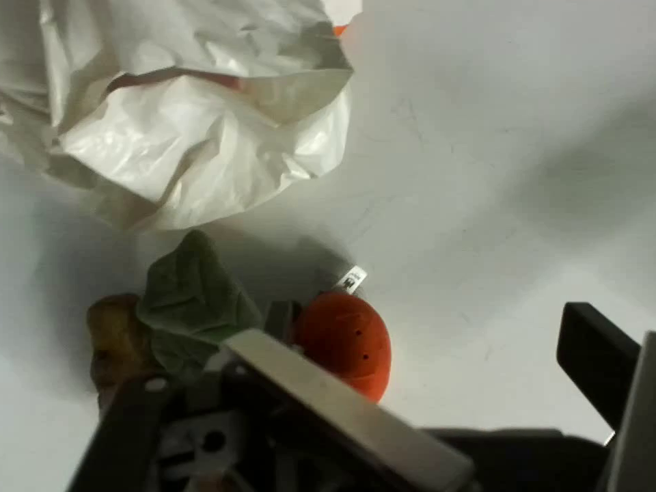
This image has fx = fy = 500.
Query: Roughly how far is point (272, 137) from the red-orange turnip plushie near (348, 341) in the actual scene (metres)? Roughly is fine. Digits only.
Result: 0.14
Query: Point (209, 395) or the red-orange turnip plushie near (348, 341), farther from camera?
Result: red-orange turnip plushie near (348, 341)
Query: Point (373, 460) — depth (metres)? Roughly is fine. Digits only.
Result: 0.08
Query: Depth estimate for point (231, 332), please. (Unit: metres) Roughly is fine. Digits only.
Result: 0.29
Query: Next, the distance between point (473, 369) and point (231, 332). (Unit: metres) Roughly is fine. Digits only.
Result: 0.19
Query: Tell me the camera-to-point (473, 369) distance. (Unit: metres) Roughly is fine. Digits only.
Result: 0.37
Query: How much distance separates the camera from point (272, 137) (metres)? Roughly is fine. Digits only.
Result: 0.32
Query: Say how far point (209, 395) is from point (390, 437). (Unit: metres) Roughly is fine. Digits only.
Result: 0.05
